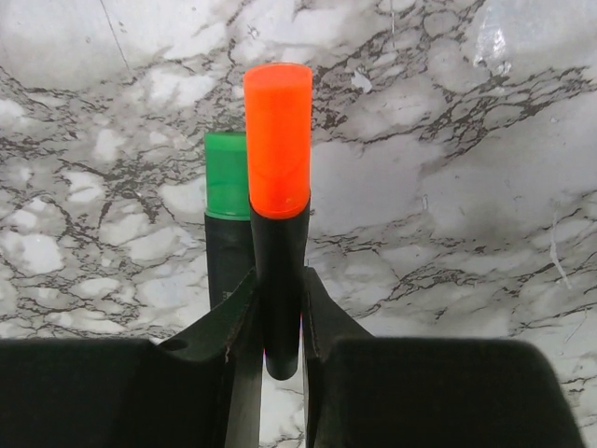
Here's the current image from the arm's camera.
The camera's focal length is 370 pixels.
(1) Next, the distance between the spot at pixel (250, 301) and the spot at pixel (86, 142).
Options: 22.4 cm | 11.4 cm | 85.6 cm | 43.7 cm
Solution: 11.4 cm
(2) Is the spot at pixel (154, 138) nearer to the camera than the spot at pixel (155, 294), or the other way round?
Options: the spot at pixel (154, 138) | the spot at pixel (155, 294)
Solution: the spot at pixel (154, 138)
(3) How much more distant from the viewpoint is the spot at pixel (410, 76) than the spot at pixel (250, 301)?
Options: 6.6 cm | 3.9 cm
Solution: 3.9 cm
